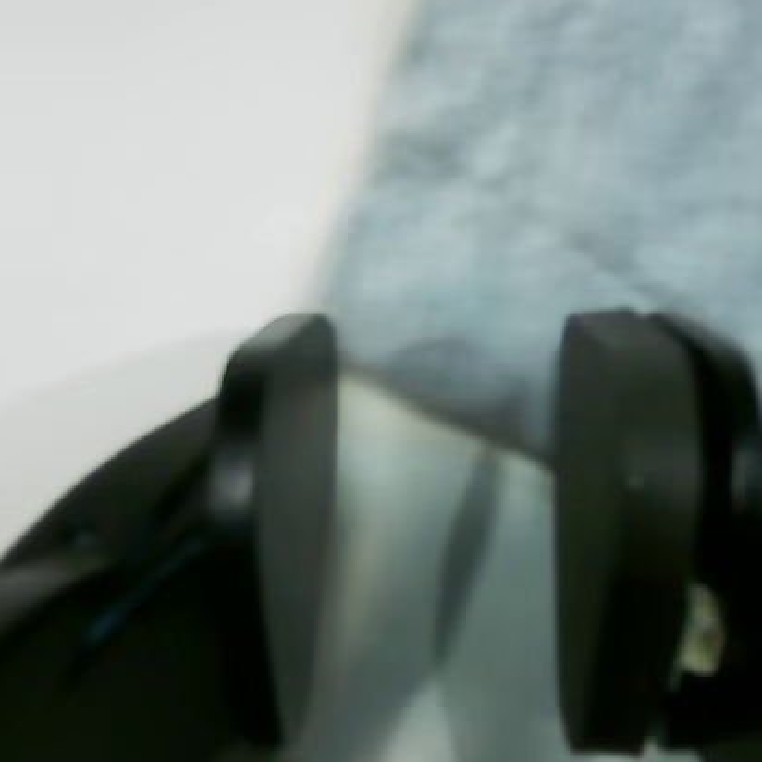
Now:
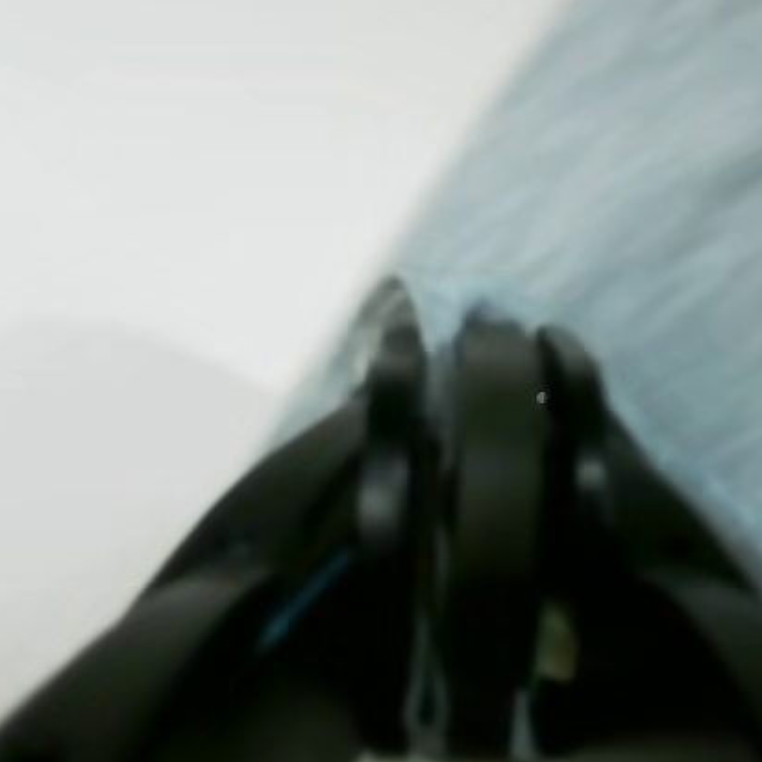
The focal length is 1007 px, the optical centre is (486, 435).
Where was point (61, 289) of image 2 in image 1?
out of view
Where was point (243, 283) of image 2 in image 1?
out of view
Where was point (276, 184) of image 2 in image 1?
out of view
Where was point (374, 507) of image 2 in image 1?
on the gripper
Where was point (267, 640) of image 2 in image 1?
on the gripper
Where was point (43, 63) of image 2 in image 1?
out of view
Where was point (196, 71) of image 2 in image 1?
out of view
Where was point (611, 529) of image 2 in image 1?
on the gripper
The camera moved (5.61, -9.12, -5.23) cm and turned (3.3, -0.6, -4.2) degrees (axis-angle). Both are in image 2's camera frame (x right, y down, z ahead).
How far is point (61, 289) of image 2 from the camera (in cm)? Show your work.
Same point in image 1: out of view, so can't triangulate
Depth by eye ≈ 17.3 cm
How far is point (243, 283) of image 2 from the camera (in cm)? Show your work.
Same point in image 1: out of view, so can't triangulate
Depth by eye ≈ 18.5 cm
